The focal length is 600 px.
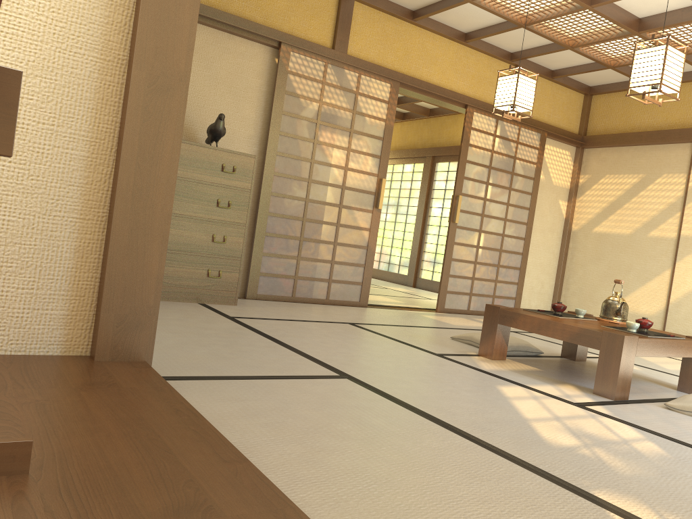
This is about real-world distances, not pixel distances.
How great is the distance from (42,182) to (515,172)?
590 centimetres

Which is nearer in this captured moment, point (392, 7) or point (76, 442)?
point (76, 442)

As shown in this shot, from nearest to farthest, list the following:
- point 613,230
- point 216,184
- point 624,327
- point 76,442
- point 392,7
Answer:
point 76,442, point 624,327, point 216,184, point 392,7, point 613,230

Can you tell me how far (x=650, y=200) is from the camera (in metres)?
6.87

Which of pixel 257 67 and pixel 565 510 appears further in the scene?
pixel 257 67

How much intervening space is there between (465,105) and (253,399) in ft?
16.5

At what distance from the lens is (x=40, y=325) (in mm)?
1941

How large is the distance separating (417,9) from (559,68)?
2.16 metres

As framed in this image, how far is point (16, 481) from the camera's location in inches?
42.3

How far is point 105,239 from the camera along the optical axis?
6.59 feet

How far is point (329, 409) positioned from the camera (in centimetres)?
226

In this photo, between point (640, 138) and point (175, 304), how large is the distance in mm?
5593

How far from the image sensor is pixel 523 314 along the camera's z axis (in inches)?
147

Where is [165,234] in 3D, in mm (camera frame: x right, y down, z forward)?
(-618, -84, 2050)

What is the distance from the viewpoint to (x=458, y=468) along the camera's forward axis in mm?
1829

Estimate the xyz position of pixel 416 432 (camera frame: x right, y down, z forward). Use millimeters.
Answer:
(250, 615, 2126)

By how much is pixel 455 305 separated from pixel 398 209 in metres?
4.32

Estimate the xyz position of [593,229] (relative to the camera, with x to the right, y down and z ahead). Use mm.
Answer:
(3073, -373, 7436)

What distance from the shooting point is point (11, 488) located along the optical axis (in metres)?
1.05

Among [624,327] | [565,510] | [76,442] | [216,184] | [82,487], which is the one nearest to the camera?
[82,487]

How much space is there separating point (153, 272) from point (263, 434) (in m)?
0.66

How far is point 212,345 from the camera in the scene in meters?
3.10

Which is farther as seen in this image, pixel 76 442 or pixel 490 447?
pixel 490 447
